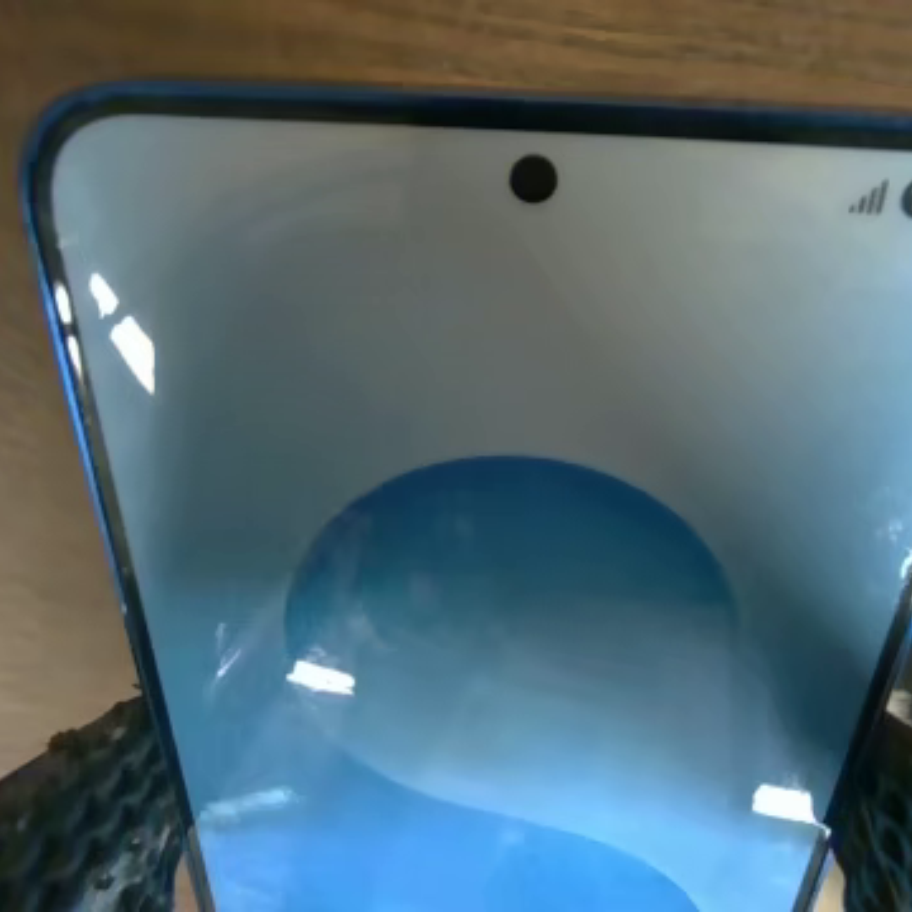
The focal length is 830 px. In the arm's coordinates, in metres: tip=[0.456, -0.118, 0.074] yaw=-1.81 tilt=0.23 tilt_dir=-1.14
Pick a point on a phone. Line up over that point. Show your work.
Phone: at (533, 363)
Going straight down, the gripper lands at: (518, 748)
Offset right in the image ≈ -0.001 m
Offset up in the image ≈ 0.048 m
Image right, in the arm's axes = (cos(yaw), sin(yaw)) = (cos(-1.81), sin(-1.81)) = (-0.237, -0.972)
Image up, in the arm's axes = (-sin(yaw), cos(yaw)) = (0.972, -0.237)
Move = offset right × image right + offset up × image up = -0.001 × (-0.237, -0.972) + 0.048 × (0.972, -0.237) = (0.047, -0.010) m
New position = tip + move = (0.456, -0.118) + (0.047, -0.010) = (0.503, -0.128) m
Length of the move = √(0.047² + (-0.010)²) = 0.048 m
Lined up before the move (within 0.02 m)? 0.048 ≥ 0.02, so no
